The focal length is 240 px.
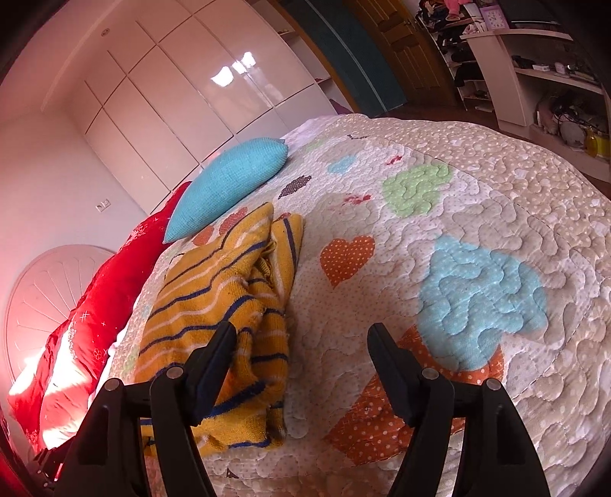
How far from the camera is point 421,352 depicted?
0.109 m

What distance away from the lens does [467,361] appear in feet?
0.293

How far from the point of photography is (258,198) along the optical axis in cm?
49.6

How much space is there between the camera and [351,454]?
90mm

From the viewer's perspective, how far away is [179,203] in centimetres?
60.2

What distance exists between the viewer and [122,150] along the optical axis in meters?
1.646

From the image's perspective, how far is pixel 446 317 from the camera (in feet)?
0.370

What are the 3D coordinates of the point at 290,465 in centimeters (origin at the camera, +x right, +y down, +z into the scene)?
(-0.6, 11.9, 10.1)

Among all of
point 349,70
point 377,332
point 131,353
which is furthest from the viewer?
point 349,70

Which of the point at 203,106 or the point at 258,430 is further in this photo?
the point at 203,106

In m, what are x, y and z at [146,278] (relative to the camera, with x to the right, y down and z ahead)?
(-0.571, 0.055, 0.726)

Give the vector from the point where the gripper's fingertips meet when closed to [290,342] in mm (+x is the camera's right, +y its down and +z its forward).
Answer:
(-10, 25, 47)

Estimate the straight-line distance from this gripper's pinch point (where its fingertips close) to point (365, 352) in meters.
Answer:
0.042

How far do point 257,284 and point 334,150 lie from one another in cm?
35.3

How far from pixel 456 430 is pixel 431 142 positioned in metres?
0.295

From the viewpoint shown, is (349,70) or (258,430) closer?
(258,430)

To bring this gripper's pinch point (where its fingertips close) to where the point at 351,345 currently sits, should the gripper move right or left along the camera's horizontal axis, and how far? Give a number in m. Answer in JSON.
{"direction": "right", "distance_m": 0.031}

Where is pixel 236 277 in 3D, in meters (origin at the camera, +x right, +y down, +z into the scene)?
(-0.050, 0.011, 0.177)

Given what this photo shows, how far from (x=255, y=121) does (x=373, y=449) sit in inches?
84.45

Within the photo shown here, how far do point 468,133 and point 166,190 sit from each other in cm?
247.1

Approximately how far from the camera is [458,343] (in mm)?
98

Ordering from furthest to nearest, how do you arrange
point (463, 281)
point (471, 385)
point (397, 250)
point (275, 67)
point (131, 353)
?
point (275, 67), point (131, 353), point (397, 250), point (463, 281), point (471, 385)

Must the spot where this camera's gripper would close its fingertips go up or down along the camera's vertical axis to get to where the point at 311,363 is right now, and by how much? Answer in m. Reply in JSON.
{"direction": "down", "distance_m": 0.032}

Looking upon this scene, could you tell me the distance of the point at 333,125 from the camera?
1.998 ft

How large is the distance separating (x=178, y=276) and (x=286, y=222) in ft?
0.475

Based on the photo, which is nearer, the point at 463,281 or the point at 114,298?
the point at 463,281

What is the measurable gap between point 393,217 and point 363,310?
98 millimetres
